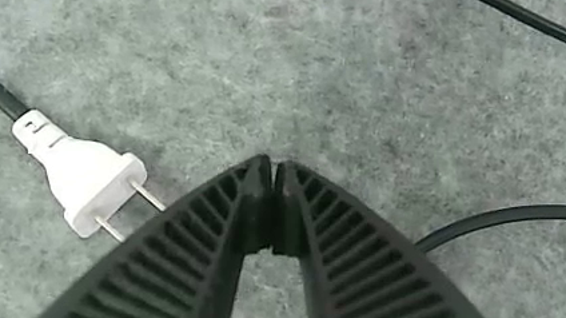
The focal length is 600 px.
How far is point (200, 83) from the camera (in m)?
0.188
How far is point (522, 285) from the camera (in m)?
0.175
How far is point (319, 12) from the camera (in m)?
0.197
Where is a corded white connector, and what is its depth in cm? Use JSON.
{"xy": [94, 179], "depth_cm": 16.3}
